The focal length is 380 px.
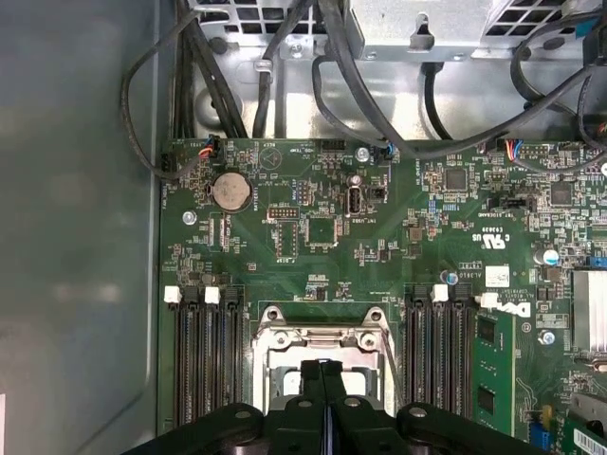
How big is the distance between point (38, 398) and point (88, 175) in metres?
0.078

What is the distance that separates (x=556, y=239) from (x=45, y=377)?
241 mm

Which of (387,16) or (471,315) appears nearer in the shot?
(387,16)

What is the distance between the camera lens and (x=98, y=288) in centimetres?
15.0

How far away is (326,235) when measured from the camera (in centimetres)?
20.6

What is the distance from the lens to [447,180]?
206mm

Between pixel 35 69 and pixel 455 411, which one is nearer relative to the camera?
pixel 35 69

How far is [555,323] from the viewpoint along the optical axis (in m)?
0.203

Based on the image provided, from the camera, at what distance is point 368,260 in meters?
0.205

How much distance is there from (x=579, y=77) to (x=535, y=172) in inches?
1.97

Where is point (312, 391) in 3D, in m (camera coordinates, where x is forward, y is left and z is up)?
(0.126, -0.004, -0.054)

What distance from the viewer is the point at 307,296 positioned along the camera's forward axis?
20.5cm

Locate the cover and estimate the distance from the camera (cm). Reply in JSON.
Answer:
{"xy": [323, 335], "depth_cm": 19.7}

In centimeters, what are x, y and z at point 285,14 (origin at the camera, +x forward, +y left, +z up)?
(19.7, 0.9, 11.4)

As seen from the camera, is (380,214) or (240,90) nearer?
(380,214)

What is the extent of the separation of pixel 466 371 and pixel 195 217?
0.166m

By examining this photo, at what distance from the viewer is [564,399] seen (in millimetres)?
201

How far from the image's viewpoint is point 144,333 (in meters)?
0.194
